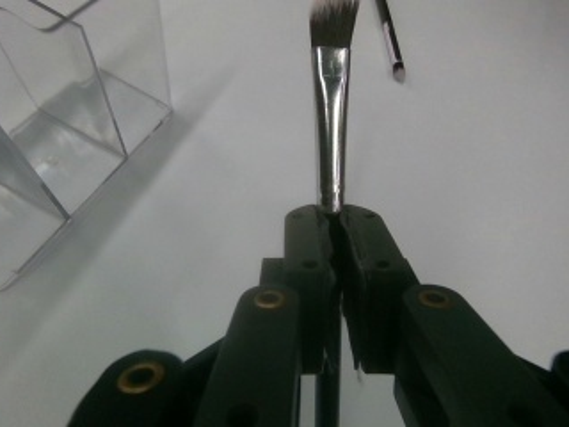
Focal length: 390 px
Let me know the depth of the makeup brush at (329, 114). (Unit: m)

Roughly 0.098 metres from the viewpoint.

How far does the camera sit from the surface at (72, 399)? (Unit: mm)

Around 151 millimetres.

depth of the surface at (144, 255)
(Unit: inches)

Looks like 7.1 inches.

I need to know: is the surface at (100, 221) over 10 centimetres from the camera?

yes

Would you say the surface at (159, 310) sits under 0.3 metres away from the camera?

yes

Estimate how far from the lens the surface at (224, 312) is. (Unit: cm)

17.5 centimetres, roughly.

